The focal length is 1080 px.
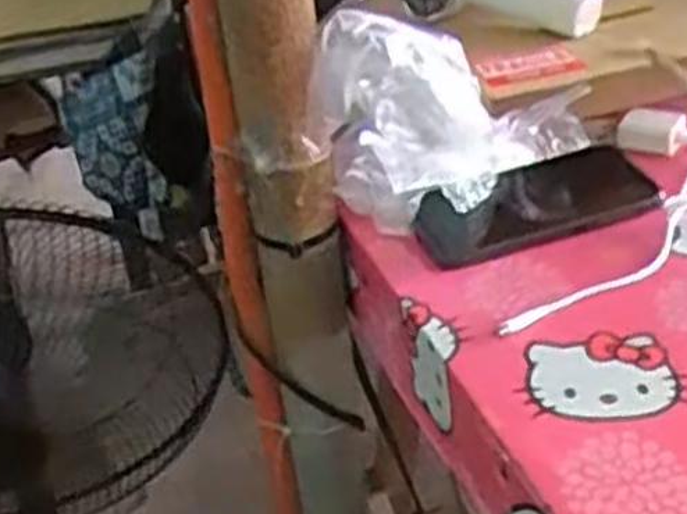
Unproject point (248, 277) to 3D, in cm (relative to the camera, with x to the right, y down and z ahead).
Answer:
(-6.8, 1.5, 77.5)

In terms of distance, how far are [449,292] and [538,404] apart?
0.395 feet

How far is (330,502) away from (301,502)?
2.4cm

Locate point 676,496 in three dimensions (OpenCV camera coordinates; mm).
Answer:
(158, 114, 504)

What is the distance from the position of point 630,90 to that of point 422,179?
0.197m

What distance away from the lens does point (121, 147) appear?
1277 millimetres

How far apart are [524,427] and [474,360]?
66 millimetres

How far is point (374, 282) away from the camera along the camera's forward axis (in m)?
0.737

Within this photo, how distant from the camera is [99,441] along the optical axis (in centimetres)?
103.2

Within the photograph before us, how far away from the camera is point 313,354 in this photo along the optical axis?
0.829 m

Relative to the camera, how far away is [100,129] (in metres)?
1.238

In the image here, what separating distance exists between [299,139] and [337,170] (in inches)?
2.00

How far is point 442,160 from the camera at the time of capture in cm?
73.1

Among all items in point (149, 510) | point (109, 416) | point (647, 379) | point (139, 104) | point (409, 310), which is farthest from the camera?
point (149, 510)

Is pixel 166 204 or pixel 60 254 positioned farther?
pixel 166 204

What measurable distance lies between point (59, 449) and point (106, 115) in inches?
17.45

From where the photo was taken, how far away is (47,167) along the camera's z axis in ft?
5.221

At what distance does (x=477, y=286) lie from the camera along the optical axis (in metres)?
0.670

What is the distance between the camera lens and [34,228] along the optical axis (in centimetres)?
83.3

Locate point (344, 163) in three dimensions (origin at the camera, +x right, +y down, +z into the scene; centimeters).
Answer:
(0.1, -6.2, 72.2)

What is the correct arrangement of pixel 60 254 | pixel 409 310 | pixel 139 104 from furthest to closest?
pixel 139 104 > pixel 60 254 > pixel 409 310

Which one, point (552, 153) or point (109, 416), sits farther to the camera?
point (109, 416)
